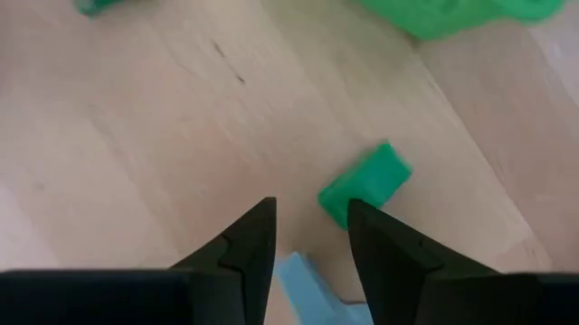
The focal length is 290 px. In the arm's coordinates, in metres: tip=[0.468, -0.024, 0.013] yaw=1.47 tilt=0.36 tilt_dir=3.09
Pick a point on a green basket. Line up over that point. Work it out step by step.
Green basket: at (431, 18)
Spot straight below the gripper: (313, 205)
Offset right in the image ~ 0.042 m
Offset up in the image ~ 0.073 m
Image right, in the arm's axes = (cos(yaw), sin(yaw)) = (cos(1.47), sin(1.47)) = (0.101, 0.995)
Image up, in the arm's axes = (-sin(yaw), cos(yaw)) = (-0.995, 0.101)
Move = offset right * image right + offset up * image up = 0.042 * (0.101, 0.995) + 0.073 * (-0.995, 0.101) = (-0.068, 0.049) m
Goal = tip + move = (0.468, -0.024) + (-0.068, 0.049) = (0.400, 0.025) m
Distance to move = sqrt((-0.068)**2 + 0.049**2) = 0.084 m
Lined up already (within 0.02 m)? 0.084 >= 0.02, so no
